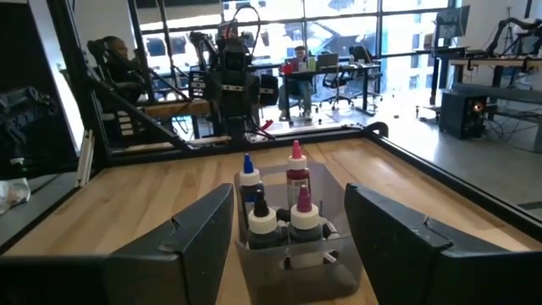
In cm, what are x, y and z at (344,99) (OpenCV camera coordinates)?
(113.8, -81.2, 422.6)

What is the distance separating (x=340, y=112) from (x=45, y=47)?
3622 millimetres

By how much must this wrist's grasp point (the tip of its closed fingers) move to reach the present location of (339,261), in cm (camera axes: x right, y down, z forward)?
(5.9, 9.1, 16.7)

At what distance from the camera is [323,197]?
0.43 metres

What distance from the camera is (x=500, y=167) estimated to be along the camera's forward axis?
2404 mm

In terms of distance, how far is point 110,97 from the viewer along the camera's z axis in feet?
2.31

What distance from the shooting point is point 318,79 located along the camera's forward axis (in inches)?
164.85

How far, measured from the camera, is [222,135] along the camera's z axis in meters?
0.83

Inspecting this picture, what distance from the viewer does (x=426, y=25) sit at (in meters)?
4.04

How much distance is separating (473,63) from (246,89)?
3.39 metres

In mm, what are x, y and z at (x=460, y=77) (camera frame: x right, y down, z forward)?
(2412, -951, 3461)

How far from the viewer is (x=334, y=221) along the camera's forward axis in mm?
395

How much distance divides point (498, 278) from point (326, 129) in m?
0.82

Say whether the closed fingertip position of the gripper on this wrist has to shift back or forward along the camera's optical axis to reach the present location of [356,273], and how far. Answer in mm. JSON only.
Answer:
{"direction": "forward", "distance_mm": 181}

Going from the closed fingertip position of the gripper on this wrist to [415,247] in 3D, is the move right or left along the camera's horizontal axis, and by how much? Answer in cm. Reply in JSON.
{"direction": "right", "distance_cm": 2.5}

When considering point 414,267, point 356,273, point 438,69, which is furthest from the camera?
point 438,69

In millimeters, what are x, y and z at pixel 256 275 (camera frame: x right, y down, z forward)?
(-13, 121, 270)

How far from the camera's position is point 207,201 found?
0.09 metres

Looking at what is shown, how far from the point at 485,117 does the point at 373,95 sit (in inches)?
58.58

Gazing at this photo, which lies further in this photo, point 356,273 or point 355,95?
point 355,95

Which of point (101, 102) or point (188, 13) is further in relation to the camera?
point (188, 13)

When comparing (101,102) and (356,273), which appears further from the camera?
(101,102)

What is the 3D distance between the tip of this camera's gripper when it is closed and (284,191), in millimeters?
341

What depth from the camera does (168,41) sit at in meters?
3.55

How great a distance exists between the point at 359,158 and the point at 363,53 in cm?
399.8

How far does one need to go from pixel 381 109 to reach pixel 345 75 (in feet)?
2.46

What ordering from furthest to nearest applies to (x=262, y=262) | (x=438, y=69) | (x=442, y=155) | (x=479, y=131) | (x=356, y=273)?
1. (x=438, y=69)
2. (x=479, y=131)
3. (x=442, y=155)
4. (x=356, y=273)
5. (x=262, y=262)
